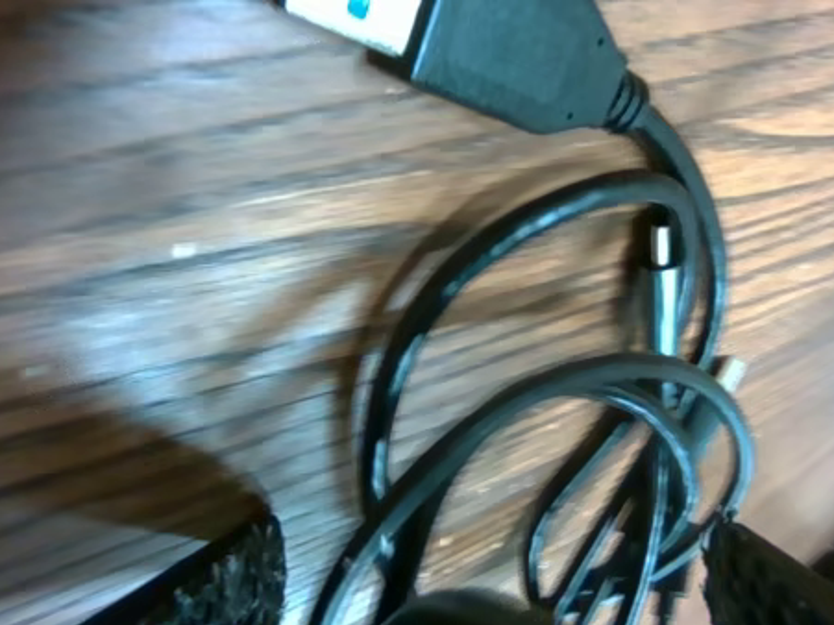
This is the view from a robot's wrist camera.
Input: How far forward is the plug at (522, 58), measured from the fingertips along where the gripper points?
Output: 0.7 cm.
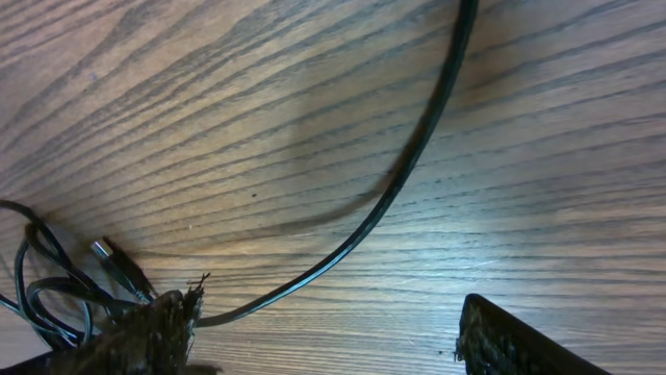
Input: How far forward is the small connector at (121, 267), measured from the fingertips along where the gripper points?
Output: 10.3 cm.
